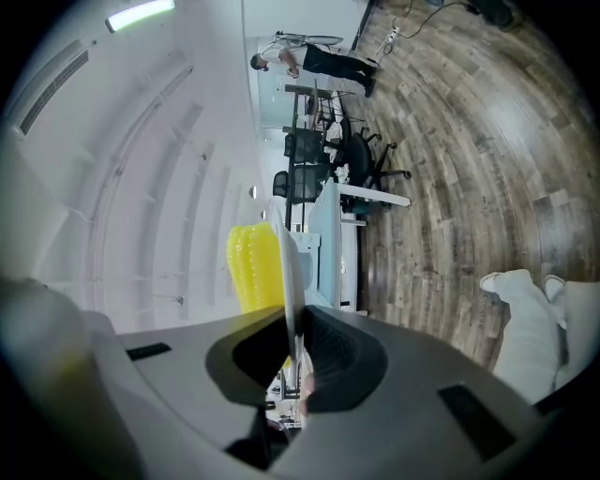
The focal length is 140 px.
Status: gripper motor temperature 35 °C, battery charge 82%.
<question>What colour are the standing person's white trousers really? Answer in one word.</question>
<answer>Black</answer>
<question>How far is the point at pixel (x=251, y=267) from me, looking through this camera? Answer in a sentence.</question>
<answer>The point at pixel (x=251, y=267) lies at roughly 0.10 metres from the camera.</answer>
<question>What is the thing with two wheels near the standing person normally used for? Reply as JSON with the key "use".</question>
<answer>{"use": "riding from place to place"}</answer>
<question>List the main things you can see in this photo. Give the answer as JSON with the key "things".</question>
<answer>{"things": ["standing person", "bicycle", "office chairs", "table", "yellow ridged object", "grey and black gripper", "wood-look floor", "ceiling light", "legs in pale trousers"]}</answer>
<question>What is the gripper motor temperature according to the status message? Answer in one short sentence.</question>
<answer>The gripper motor temperature is 35 °C.</answer>
